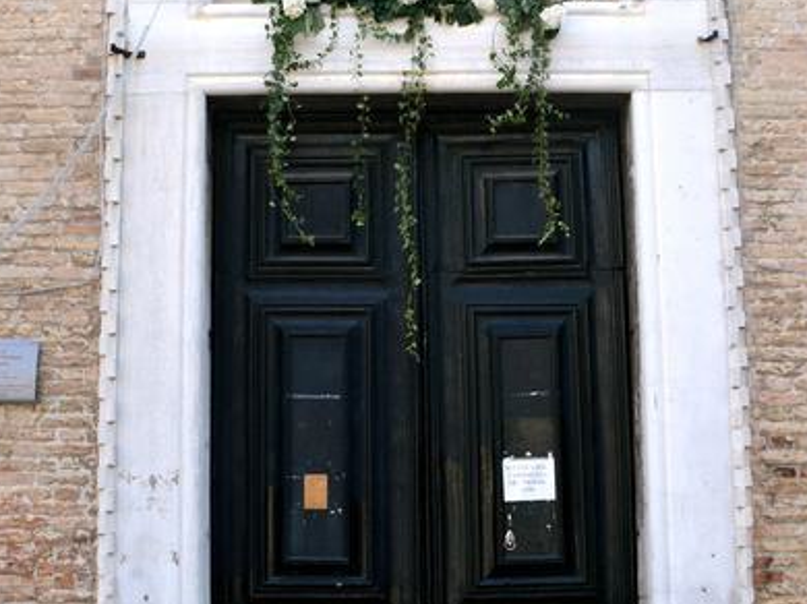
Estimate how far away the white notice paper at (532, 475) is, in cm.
536.3
